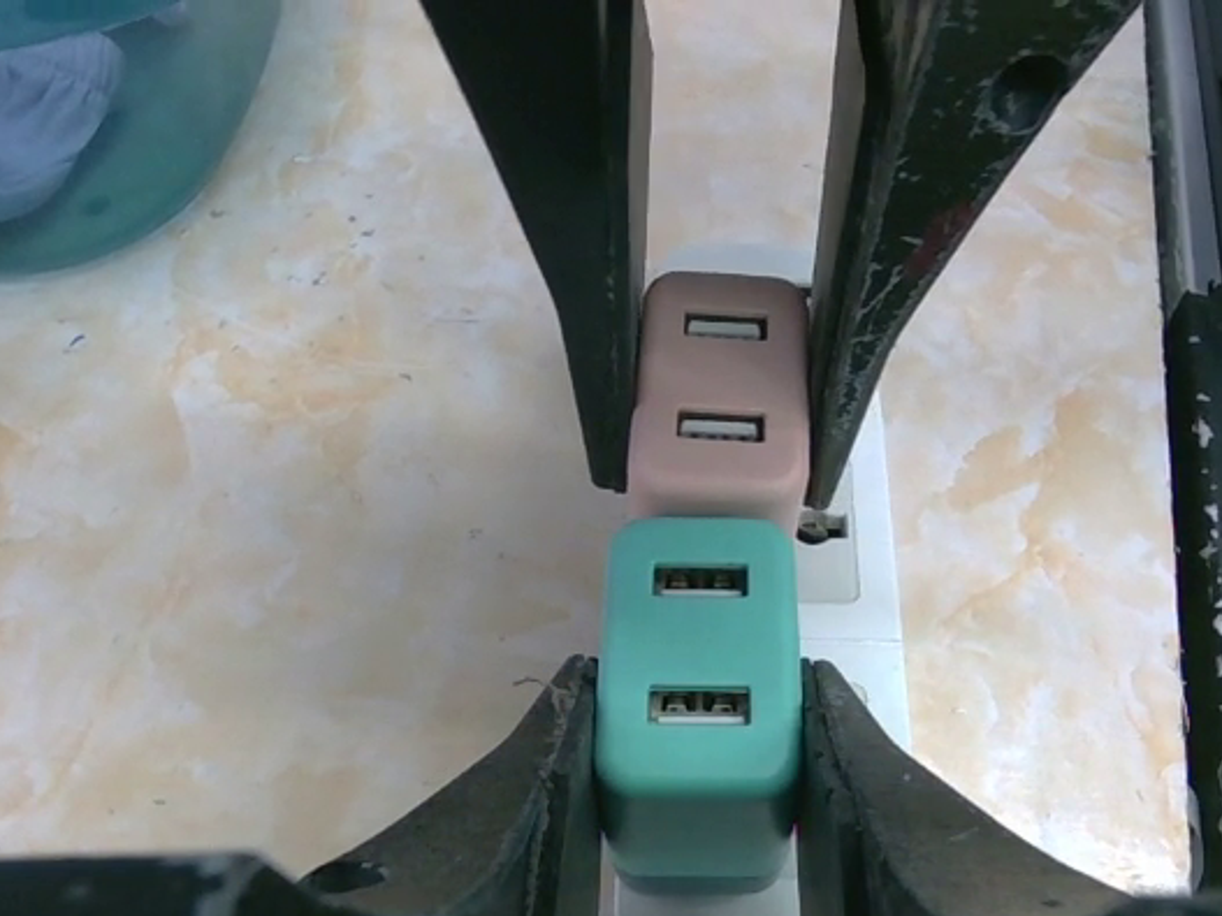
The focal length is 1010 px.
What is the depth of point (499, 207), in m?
0.280
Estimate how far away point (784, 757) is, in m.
0.118
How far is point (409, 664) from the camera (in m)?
0.207
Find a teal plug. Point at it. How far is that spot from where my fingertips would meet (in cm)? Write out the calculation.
Where the fingertips would meet: at (702, 687), depth ≈ 14.9 cm
Teal plug: at (703, 650), depth ≈ 12.4 cm
Forward = object depth - fingertip depth = 12.4 - 14.9 = -2.5 cm
Right of the fingertips ≈ 0.0 cm
Down from the fingertips ≈ -0.8 cm
Straight-line distance = √(forward² + right² + down²) = √((-2.5)² + 0.0² + (-0.8)²) = 2.6 cm
